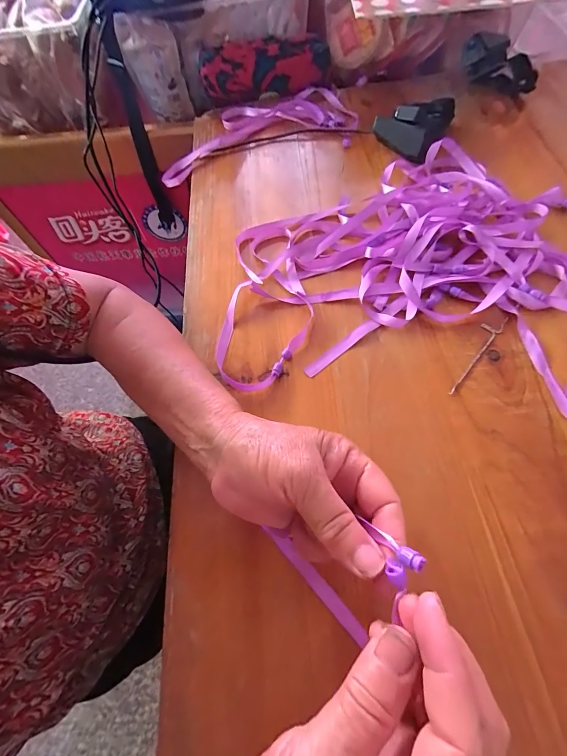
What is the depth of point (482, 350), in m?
0.296
